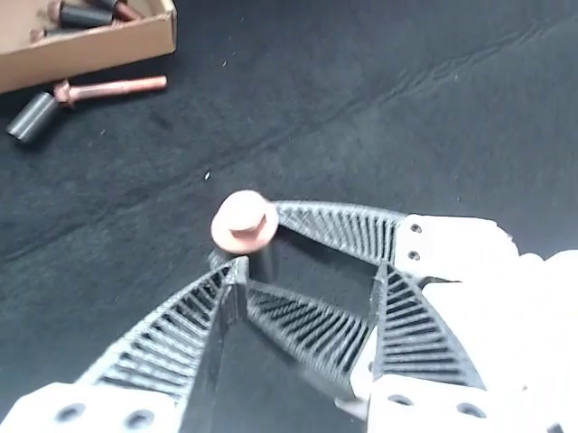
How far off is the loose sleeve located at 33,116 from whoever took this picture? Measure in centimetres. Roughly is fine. 27 cm
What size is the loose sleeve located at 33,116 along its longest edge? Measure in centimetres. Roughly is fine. 4 cm
